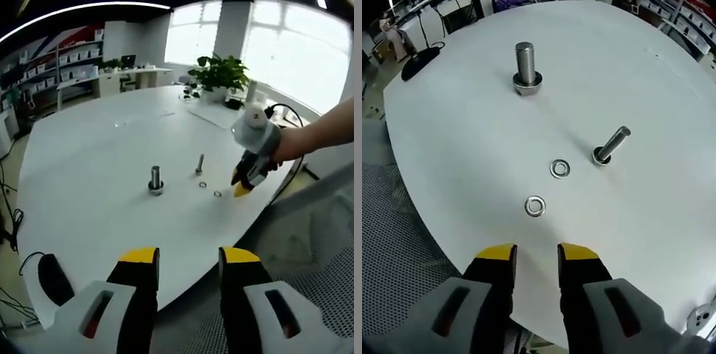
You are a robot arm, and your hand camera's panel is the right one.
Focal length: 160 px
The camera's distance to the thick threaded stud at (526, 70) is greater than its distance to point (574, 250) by 1.9 inches.
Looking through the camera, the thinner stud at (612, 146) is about 4.7 inches away.
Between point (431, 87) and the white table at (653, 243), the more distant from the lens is point (431, 87).
